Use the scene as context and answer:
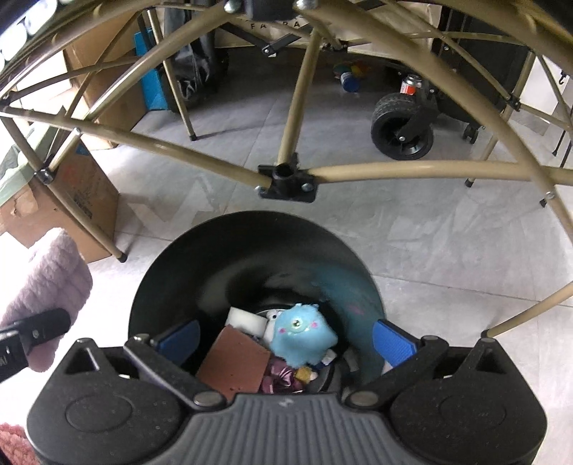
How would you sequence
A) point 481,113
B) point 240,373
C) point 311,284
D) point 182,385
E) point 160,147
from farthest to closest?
1. point 311,284
2. point 240,373
3. point 160,147
4. point 481,113
5. point 182,385

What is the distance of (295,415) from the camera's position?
0.168 ft

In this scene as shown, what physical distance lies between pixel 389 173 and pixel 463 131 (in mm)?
883

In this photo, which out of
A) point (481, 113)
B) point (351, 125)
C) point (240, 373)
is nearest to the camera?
point (481, 113)

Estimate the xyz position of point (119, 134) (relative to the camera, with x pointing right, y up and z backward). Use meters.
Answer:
(-0.150, 0.109, -0.182)

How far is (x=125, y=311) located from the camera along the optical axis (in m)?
0.49

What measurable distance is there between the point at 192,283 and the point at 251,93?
2.792ft

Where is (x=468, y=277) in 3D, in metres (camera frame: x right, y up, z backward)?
(0.401, -0.044, -0.492)

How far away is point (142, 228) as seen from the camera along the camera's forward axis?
1.932 feet

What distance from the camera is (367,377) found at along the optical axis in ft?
0.64

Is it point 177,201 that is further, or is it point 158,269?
point 177,201

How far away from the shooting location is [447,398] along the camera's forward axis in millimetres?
50

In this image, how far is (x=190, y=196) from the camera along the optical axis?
0.62m

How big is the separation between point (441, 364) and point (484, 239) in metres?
0.64

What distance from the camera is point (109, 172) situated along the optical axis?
705 mm

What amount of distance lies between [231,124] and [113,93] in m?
0.67

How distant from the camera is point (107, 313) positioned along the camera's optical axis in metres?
0.49

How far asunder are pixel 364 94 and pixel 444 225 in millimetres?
596

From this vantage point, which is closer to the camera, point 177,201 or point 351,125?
point 177,201

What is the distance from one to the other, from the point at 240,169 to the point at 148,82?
91.6 cm

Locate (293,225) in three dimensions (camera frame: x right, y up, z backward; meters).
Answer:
(0.005, 0.030, -0.250)

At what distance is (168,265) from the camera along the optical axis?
24.0 cm

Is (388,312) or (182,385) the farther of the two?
(388,312)
